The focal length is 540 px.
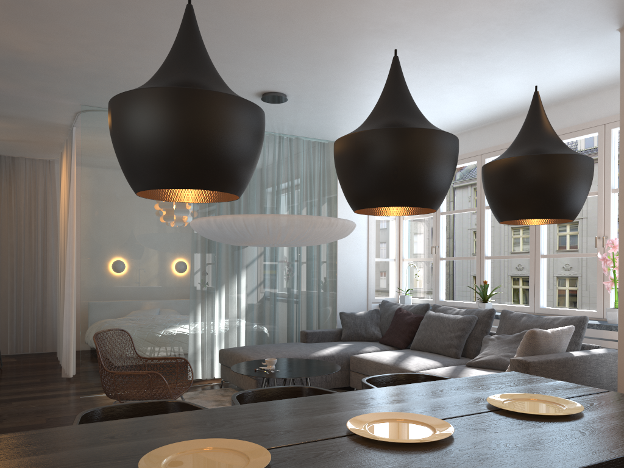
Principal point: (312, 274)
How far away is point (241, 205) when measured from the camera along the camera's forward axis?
233 inches

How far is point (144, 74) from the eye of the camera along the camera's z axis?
4.32 metres

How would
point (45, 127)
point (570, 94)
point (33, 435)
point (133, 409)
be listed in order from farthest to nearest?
point (45, 127)
point (570, 94)
point (133, 409)
point (33, 435)

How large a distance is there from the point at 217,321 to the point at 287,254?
3.66ft

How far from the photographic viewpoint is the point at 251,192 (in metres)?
5.97

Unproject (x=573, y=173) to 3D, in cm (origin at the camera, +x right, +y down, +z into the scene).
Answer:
(94, -36, 194)

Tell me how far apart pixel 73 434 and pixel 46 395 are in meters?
3.95

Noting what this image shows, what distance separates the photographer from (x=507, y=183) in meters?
2.02

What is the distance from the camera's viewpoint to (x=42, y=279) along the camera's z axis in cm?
766

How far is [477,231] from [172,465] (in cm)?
495

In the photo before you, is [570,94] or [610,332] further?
[570,94]

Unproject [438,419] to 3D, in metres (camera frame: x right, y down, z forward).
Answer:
(0.44, 0.51, 1.89)

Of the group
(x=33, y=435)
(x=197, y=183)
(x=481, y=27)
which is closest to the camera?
(x=197, y=183)

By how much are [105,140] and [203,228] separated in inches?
64.9

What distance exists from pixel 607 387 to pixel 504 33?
2.55 metres

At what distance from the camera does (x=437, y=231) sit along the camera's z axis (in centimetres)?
636

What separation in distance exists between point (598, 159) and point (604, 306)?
126 cm

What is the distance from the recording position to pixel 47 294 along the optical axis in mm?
7639

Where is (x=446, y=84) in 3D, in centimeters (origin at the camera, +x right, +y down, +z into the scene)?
(113, -160, 452)

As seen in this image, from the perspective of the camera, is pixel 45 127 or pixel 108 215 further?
pixel 45 127

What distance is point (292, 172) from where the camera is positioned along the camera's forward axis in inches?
245

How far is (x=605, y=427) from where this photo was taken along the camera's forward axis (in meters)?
1.86

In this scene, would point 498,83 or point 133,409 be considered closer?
point 133,409
